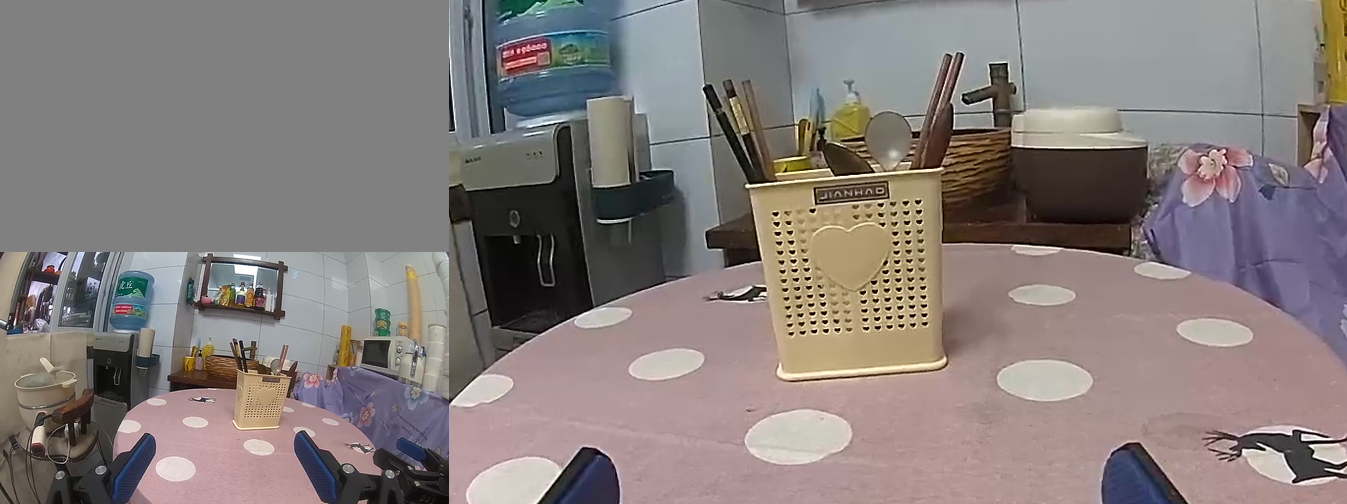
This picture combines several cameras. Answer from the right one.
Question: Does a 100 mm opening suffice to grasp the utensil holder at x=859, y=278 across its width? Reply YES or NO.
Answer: NO

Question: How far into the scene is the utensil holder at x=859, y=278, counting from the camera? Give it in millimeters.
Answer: 440 mm

